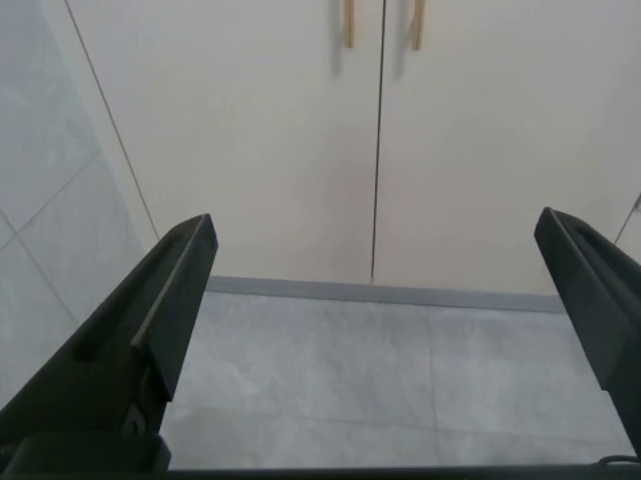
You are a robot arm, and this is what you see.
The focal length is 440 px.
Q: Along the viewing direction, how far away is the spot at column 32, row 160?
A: approx. 59.7 centimeters
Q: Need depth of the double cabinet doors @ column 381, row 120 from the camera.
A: approx. 62.3 centimeters
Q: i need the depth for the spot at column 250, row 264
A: approx. 88.5 centimeters
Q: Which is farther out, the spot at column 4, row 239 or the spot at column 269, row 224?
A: the spot at column 269, row 224
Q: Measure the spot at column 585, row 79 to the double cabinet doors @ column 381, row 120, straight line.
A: approx. 27.0 centimeters
